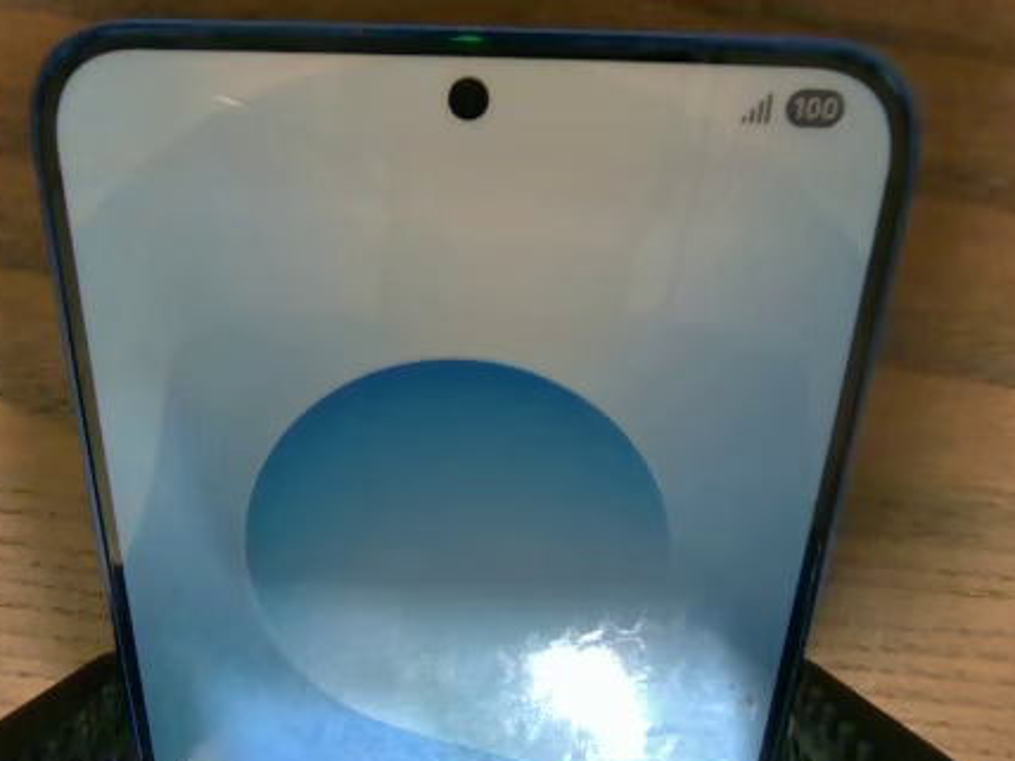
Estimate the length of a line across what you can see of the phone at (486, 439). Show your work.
Physical size ~ 7.3 cm
Endpoints: (84, 435), (850, 444)
Size in the image = sqrt((850 - 84)**2 + (444 - 435)**2) = 766 px
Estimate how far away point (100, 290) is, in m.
0.07
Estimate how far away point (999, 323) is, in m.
0.08
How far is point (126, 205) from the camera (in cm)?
6.6
